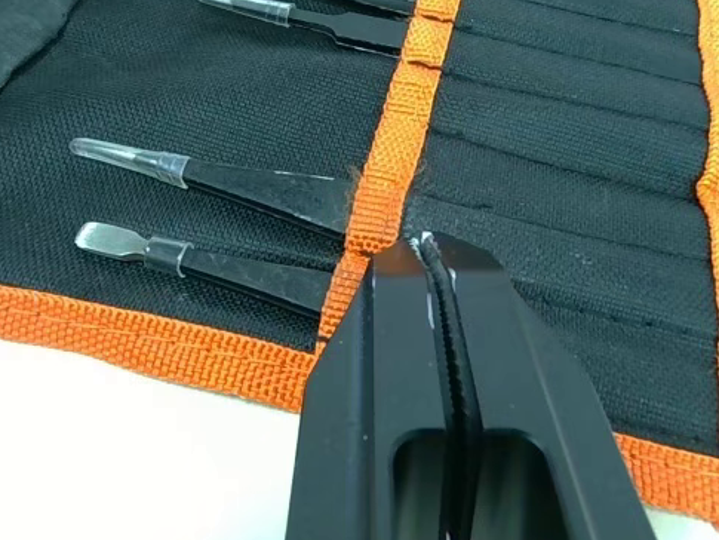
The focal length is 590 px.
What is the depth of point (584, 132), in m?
0.117
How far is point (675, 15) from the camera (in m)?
0.139
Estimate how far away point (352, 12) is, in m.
0.133
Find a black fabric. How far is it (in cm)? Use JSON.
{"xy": [568, 143], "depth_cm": 11.6}
